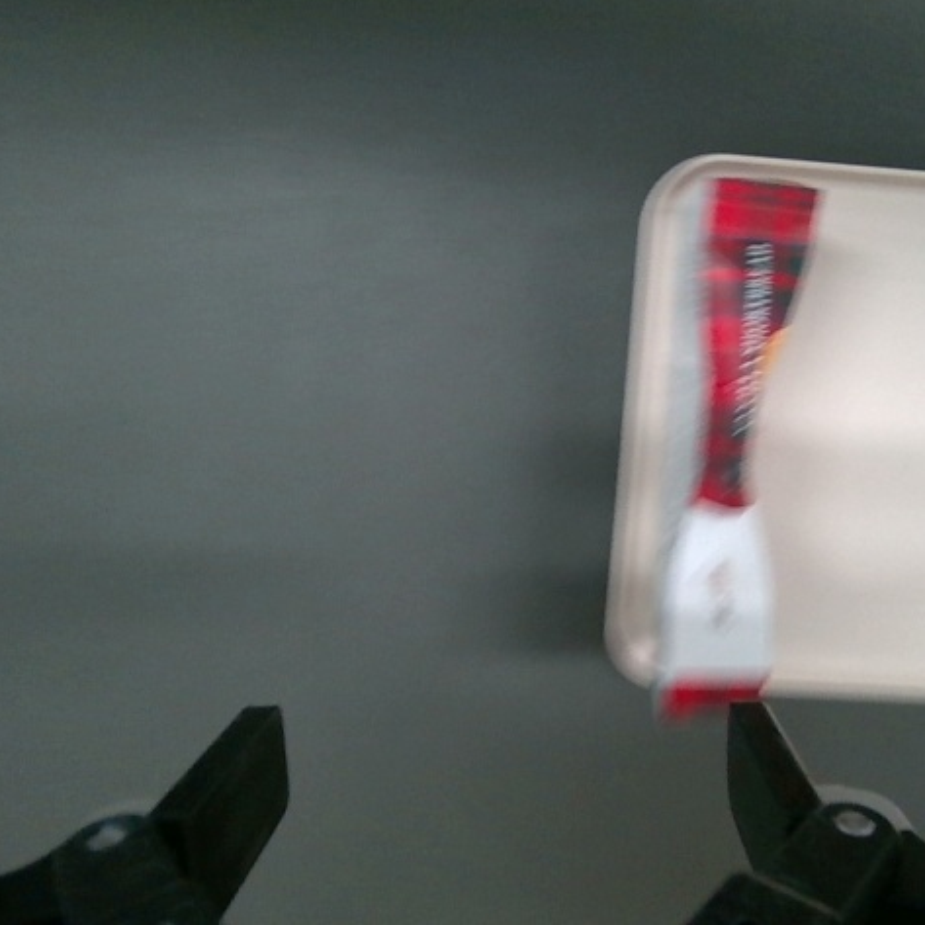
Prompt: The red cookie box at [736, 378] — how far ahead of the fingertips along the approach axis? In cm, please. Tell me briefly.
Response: 18.8cm along the approach axis.

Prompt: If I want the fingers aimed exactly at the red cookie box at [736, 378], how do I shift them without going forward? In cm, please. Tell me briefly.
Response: Move 9.3cm right and 6.1cm up.

